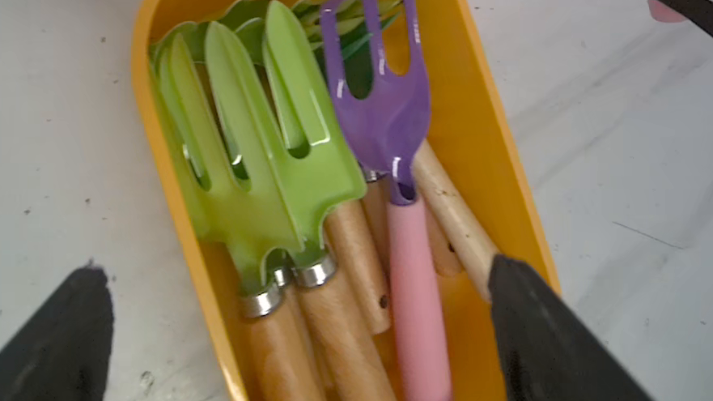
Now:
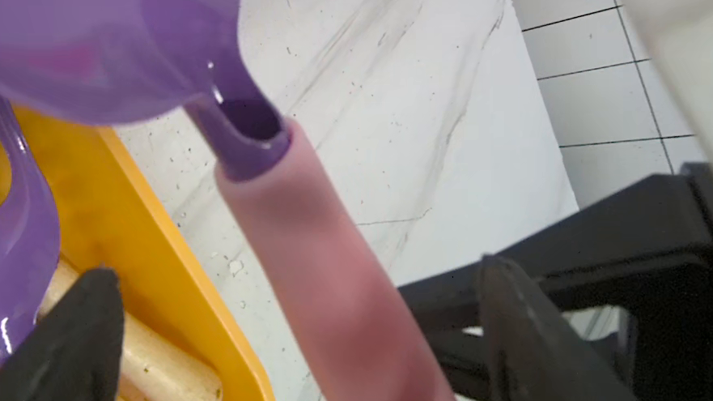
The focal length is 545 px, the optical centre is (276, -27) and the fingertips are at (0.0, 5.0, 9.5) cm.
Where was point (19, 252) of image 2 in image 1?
[407, 111]
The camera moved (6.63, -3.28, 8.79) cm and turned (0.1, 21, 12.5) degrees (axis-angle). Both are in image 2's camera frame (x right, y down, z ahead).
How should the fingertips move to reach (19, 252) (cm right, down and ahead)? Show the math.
Match in image 1: (407, 111)
Lens distortion: small
Without the rotation = (407, 111) rotated by (-0.1, -21, -12.5) degrees = (232, 99)
Disparity in x = 232 − 19 = 213 px
Pixels from centre = 232 − 276 = -44 px
Depth = (focal length × move right − pixels from centre × move ahead) / disparity = (545 × 6.63 − (-44) × 8.79) / 213 = (3613.35 − (-386.76)) / 213 = 4000.11 / 213 = 18.8 cm
Right of the camera ≈ -8.9 cm
Down from the camera ≈ 9.0 cm
Offset = (right, down, depth) − fingertips = (-8.9, 9.0, 18.8) − (0.0, 5.0, 9.5) = (-8.9, 4.0, 9.3) cm
Is that point where the fingertips would close? no
